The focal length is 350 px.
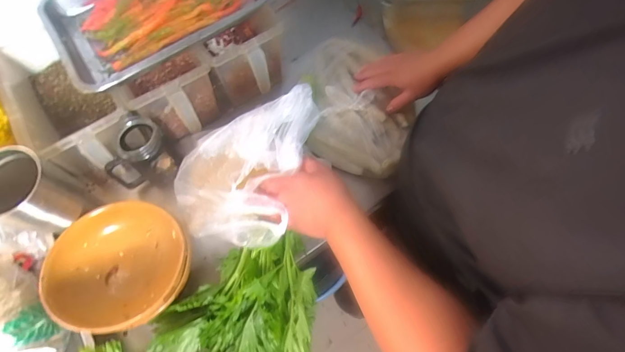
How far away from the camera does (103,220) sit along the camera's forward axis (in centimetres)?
55.1

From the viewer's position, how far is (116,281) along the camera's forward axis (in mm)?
562

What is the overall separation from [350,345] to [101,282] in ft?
3.27

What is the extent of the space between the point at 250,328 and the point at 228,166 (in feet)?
0.79

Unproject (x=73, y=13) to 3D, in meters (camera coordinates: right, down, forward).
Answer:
(-0.427, -0.290, 0.629)

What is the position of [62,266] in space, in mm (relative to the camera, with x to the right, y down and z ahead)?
(-375, 135, 530)

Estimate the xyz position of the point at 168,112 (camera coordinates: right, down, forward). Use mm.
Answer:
(-257, -113, 628)

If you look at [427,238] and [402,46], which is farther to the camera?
[402,46]

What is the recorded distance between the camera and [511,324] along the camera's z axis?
8.45 inches

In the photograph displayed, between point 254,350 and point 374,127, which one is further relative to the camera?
point 374,127

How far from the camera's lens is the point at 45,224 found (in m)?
0.51

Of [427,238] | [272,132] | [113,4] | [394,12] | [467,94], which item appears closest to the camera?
[467,94]

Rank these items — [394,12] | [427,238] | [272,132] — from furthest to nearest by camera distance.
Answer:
[394,12], [272,132], [427,238]

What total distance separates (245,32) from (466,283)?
66.9 centimetres

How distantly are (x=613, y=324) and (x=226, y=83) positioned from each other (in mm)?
660

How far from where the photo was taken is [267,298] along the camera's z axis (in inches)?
21.11

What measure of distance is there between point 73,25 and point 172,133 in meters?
0.25

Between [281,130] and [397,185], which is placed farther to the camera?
[397,185]

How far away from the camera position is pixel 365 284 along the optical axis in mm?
360

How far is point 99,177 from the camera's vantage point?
657 mm

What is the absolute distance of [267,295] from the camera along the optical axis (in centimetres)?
53.5

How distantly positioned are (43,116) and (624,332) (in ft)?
2.62

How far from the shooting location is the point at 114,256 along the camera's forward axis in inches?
22.34
